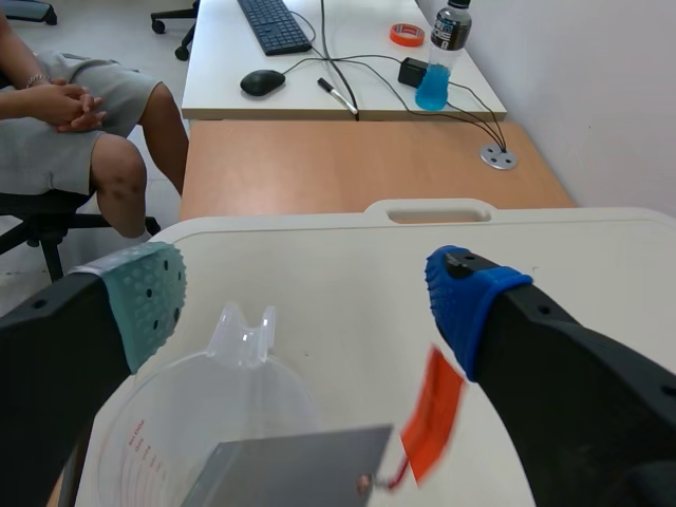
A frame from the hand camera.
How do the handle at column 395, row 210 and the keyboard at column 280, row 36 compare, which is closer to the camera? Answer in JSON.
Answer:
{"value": "handle"}
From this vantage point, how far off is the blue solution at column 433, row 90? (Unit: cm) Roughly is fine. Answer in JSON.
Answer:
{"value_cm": 85}
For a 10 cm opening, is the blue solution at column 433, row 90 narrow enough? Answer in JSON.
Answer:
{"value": true}
